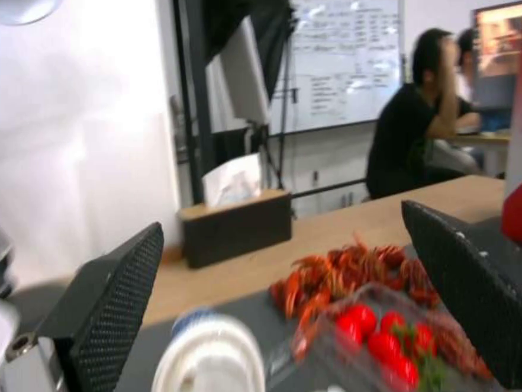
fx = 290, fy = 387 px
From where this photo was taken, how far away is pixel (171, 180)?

That's 0.572 meters.

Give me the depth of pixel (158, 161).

Depth: 0.565 meters.

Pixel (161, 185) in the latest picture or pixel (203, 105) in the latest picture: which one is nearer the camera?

That would be pixel (161, 185) in the latest picture.

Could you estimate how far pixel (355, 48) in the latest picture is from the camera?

I'd say 2.621 meters.

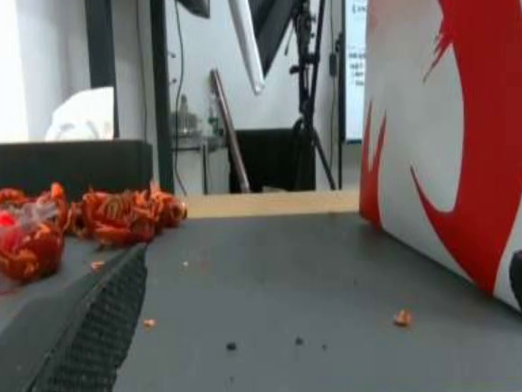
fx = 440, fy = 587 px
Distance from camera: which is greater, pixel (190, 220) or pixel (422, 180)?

That's pixel (190, 220).

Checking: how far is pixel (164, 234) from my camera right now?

Maybe 0.475 meters.

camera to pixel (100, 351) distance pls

Maybe 0.095 meters.

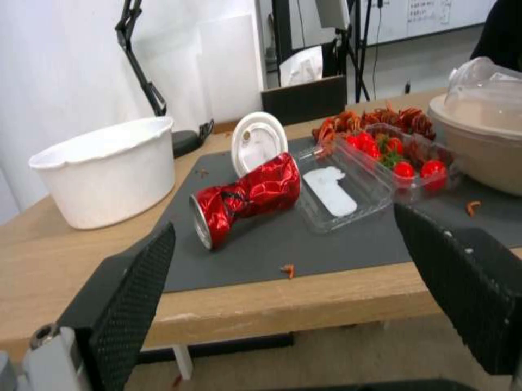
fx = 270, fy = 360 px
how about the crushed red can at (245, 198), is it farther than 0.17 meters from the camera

Yep

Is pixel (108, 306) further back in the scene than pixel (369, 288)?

Nope

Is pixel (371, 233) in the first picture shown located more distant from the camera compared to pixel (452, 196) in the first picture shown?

Nope

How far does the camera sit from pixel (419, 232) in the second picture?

0.327 meters or so.

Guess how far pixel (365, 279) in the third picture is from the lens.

0.228 meters.

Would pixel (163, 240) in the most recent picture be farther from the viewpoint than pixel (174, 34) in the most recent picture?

Nope

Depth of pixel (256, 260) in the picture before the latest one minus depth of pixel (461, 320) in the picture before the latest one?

Around 0.134 meters deeper.

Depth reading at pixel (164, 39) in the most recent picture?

Roughly 0.780 meters.

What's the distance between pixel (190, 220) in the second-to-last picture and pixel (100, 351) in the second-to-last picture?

The distance is about 0.452 meters.

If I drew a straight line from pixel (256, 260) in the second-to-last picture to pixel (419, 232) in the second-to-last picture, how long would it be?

They're about 0.127 meters apart.

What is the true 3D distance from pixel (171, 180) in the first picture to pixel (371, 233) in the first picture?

roughly 0.431 meters

